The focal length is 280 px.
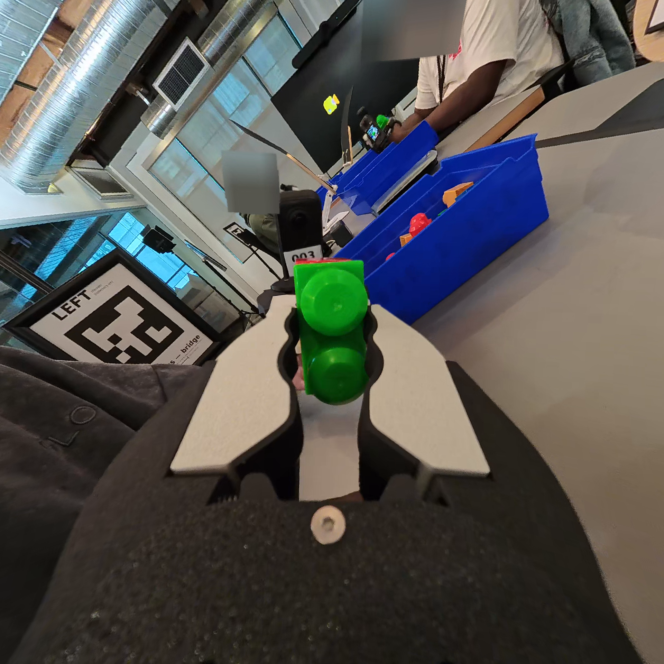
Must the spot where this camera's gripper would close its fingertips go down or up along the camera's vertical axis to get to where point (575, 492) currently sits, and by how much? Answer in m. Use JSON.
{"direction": "down", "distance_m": 0.106}

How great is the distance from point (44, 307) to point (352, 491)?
2.172 ft

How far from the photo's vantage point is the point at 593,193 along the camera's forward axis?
1.088 ft

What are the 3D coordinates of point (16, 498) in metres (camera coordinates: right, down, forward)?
(-0.258, 0.136, 0.228)

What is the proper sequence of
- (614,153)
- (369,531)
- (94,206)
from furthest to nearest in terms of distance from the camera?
(94,206) > (614,153) > (369,531)

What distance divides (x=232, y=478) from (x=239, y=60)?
5.592m

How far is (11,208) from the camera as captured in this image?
100.79 inches

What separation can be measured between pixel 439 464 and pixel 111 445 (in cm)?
39.7

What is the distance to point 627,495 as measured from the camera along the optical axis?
0.152m

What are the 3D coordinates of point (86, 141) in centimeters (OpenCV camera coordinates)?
(-322.8, -250.8, 367.0)

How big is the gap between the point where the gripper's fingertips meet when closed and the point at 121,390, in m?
0.401

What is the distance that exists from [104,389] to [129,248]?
5.075 meters

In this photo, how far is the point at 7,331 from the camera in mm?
507

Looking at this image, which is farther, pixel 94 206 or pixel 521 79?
pixel 94 206

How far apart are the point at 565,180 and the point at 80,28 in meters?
3.771

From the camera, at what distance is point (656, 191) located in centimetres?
27.5

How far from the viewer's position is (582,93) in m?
0.542

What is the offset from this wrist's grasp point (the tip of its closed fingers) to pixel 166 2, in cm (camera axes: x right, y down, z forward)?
(-140.8, -280.1, 223.4)

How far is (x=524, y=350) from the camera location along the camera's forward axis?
252 mm

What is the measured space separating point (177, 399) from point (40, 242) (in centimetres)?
520.8

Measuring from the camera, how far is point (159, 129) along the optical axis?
12.142ft

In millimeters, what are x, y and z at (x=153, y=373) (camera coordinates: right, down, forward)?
(-283, 66, 440)

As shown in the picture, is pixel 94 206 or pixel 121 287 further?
pixel 94 206

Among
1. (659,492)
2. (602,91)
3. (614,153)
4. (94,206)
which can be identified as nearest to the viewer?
(659,492)

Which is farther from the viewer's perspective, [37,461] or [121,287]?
[121,287]

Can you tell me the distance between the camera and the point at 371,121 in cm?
102.2

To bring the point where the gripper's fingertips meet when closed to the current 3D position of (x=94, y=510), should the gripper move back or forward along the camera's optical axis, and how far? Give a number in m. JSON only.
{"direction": "back", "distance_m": 0.089}
